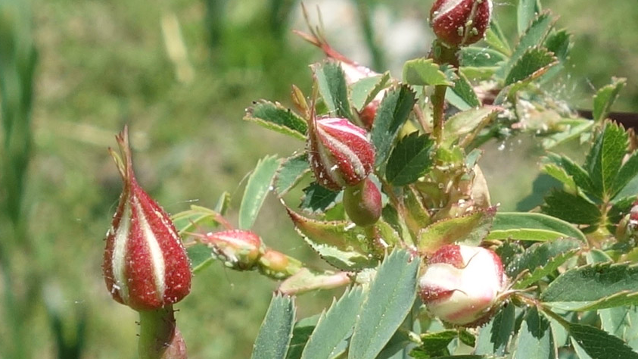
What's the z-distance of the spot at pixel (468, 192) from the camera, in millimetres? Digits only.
201

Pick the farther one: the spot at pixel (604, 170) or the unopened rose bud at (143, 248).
spot at pixel (604, 170)

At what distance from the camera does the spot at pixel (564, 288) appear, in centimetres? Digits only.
19.2

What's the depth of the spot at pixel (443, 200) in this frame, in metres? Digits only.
0.202

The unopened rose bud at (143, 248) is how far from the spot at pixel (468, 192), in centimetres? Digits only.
4.9

